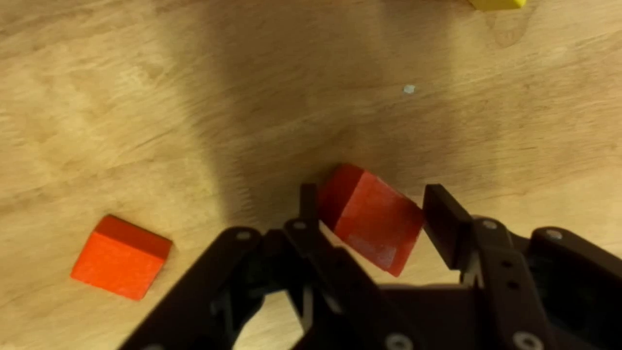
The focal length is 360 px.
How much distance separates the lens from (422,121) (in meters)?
0.171

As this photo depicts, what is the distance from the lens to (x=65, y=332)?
0.190 metres

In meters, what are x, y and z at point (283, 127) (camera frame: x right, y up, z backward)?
(-0.013, 0.023, -0.162)

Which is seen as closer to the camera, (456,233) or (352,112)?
(456,233)

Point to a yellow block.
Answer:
(496, 4)

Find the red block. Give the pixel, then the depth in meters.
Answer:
[379,219], 0.152 meters

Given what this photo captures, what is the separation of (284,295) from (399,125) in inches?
4.44

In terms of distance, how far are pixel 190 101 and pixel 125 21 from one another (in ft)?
0.122

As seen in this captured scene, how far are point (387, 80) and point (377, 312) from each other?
0.371 ft

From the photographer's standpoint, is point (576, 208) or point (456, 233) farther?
point (576, 208)

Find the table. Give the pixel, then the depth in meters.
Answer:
(97, 122), 0.150 meters

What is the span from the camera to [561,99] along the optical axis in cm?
17.7

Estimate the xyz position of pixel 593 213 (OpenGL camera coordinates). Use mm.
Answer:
(165, -21, -210)

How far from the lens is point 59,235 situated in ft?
0.550

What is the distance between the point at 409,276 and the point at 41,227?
19.1 cm

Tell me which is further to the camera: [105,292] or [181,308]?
[105,292]

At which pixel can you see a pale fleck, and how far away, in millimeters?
(408,89), 163 millimeters

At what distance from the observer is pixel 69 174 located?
0.157 meters

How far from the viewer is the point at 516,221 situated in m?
0.204

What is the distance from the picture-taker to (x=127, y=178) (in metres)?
0.161

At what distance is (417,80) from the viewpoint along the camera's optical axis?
162mm
